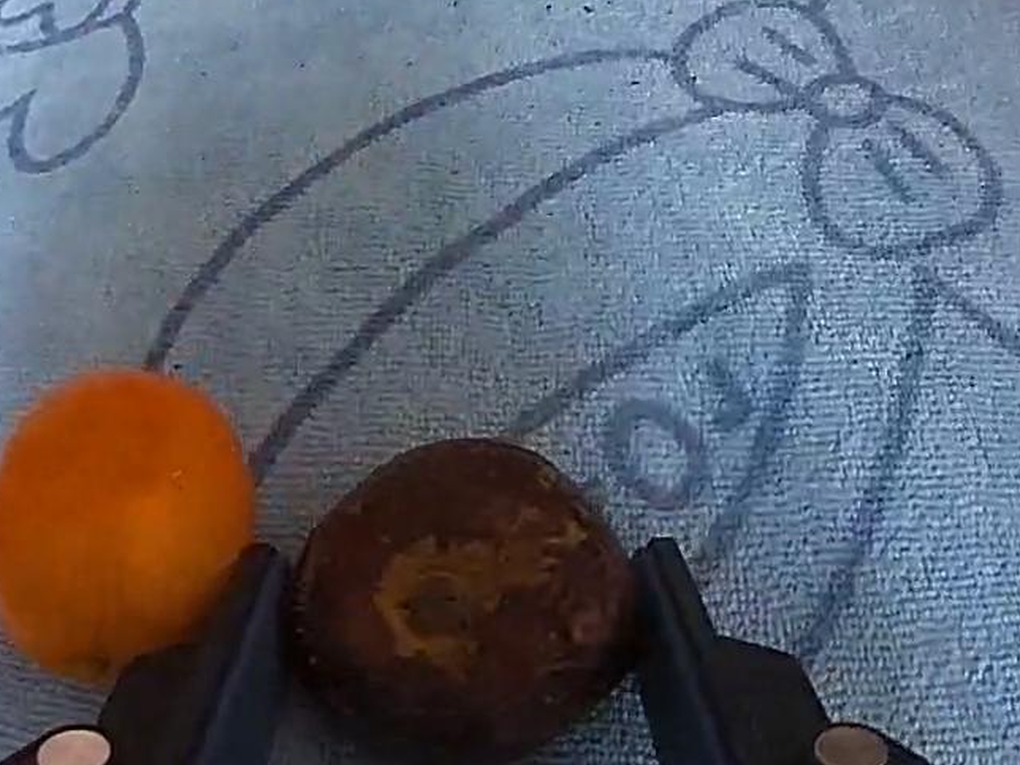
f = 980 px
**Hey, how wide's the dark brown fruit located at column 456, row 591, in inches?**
Just about 1.5 inches.

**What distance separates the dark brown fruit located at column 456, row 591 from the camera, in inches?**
4.1 inches from the camera.

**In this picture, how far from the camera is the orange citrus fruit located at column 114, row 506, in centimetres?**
Roughly 10.8 centimetres.

